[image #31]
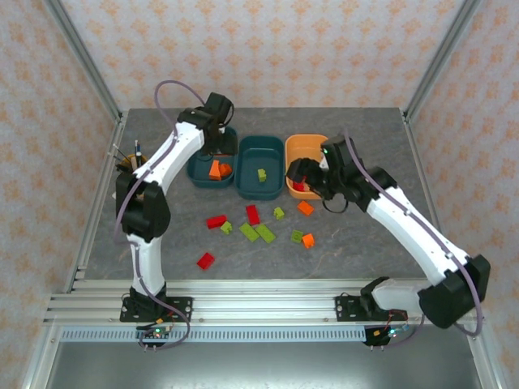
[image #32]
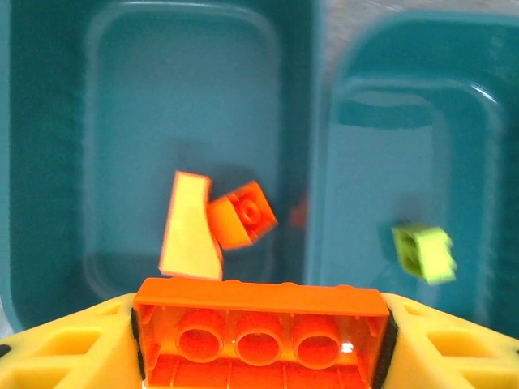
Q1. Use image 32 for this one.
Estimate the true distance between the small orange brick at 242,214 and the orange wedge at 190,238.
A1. roughly 1.4 inches

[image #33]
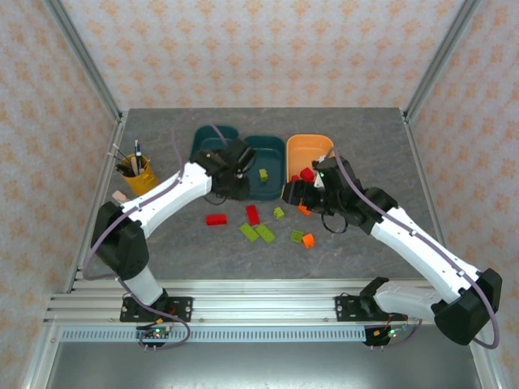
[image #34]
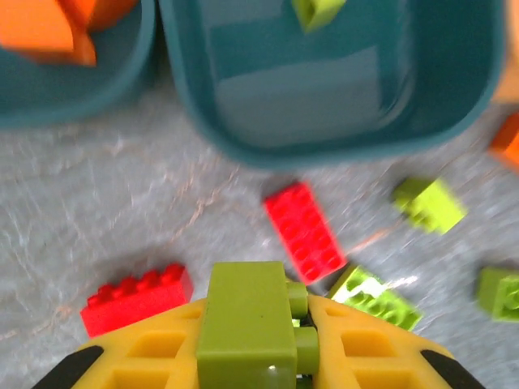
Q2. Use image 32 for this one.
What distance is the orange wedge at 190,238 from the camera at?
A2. roughly 7.9 inches

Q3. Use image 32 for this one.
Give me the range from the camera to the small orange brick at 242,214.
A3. roughly 8.2 inches

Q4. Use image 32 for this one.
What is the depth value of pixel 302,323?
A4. roughly 3.4 inches

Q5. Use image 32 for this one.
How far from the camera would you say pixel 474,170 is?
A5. roughly 9.5 inches

